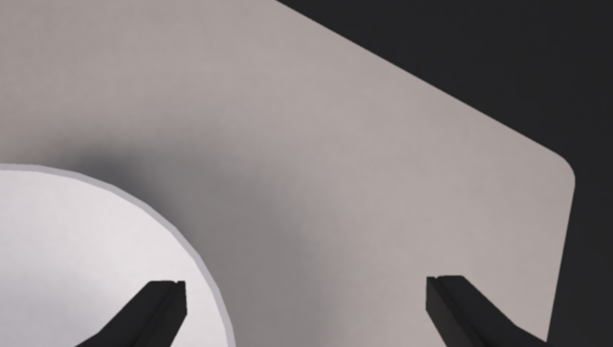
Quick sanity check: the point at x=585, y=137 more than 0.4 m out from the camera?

no

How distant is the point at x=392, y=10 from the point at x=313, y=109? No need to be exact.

roughly 0.11 m

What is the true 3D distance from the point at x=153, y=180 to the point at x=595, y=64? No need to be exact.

roughly 0.33 m

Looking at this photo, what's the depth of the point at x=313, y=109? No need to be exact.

roughly 0.29 m

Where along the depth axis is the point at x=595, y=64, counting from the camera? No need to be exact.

roughly 0.37 m

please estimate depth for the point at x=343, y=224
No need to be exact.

roughly 0.26 m

